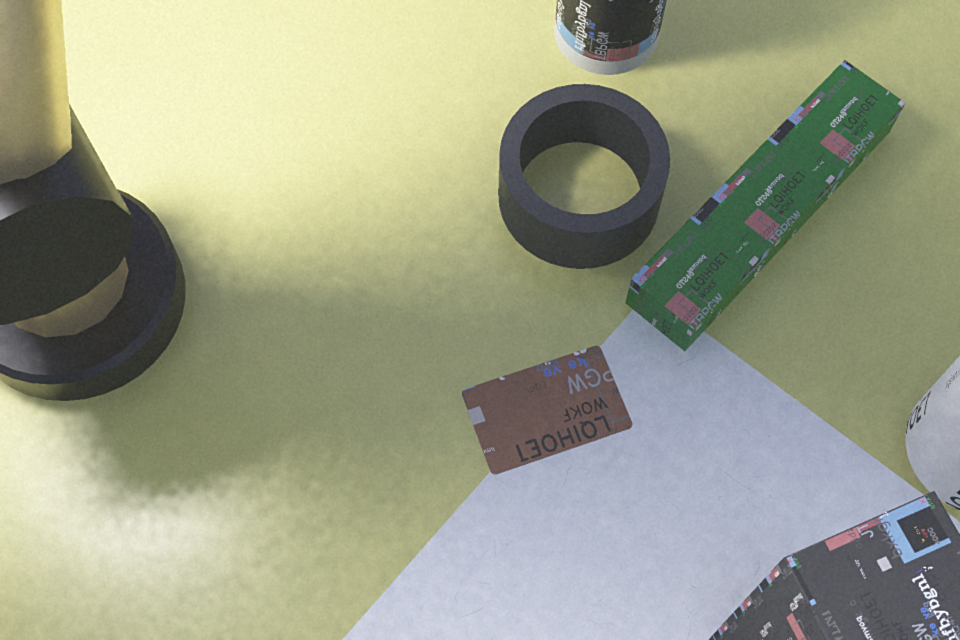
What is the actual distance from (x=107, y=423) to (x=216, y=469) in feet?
0.229

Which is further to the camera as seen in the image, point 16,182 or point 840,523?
point 840,523

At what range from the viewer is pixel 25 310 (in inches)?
26.07

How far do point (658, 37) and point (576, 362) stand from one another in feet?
0.752

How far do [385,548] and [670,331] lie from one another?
0.671 feet

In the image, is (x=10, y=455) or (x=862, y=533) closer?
(x=862, y=533)

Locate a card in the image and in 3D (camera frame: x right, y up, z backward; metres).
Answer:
(546,409), at (0.038, -0.051, -0.759)

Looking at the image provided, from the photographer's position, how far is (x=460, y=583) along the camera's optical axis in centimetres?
72.0

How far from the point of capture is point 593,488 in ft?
2.432

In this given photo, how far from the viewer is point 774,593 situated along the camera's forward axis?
563mm

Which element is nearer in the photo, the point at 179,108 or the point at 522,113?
the point at 522,113

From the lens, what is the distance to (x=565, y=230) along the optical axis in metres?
0.753

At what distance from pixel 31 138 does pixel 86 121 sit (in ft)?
0.862

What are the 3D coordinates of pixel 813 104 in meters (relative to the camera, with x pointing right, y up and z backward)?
(0.201, 0.130, -0.799)

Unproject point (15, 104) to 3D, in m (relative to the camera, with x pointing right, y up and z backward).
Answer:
(-0.195, 0.090, -0.556)

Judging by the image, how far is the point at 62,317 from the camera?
2.358 ft

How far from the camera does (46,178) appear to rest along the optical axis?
605mm

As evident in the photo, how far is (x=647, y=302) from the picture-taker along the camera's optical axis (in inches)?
29.97
